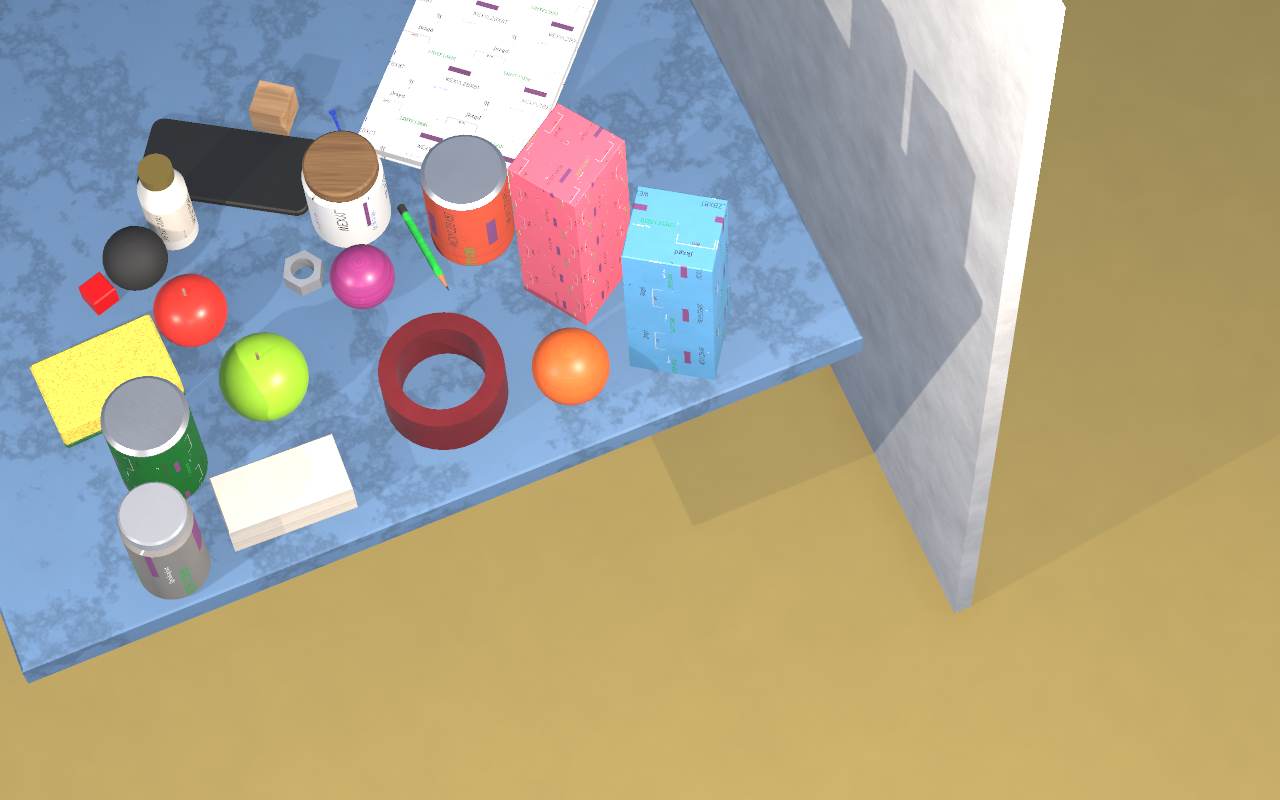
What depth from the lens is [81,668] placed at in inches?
140.67

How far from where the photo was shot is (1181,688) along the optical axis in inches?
138.72

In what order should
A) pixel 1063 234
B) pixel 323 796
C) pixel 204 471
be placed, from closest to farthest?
pixel 204 471 < pixel 323 796 < pixel 1063 234

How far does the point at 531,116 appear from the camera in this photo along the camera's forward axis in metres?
2.960

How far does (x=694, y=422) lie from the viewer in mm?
3674

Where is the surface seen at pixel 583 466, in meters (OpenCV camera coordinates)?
(-0.062, 0.073, 3.656)

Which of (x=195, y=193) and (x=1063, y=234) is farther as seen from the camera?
(x=1063, y=234)

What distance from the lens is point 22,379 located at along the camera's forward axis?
288.1cm

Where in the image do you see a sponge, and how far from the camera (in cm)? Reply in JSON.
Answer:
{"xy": [98, 374], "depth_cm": 284.3}

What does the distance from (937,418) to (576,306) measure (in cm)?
56.7

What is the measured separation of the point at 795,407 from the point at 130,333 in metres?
1.024

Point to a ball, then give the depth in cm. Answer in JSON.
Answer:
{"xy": [570, 366], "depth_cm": 279.9}

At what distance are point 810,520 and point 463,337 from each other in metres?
0.869

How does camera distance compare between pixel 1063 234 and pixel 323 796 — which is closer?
pixel 323 796

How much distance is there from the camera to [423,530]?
3629 mm

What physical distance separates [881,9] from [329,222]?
1.697ft

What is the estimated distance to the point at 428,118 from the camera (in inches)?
116.65

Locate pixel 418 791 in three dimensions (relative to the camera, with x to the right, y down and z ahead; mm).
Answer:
(-234, 413, 3502)

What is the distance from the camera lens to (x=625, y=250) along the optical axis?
2.685m
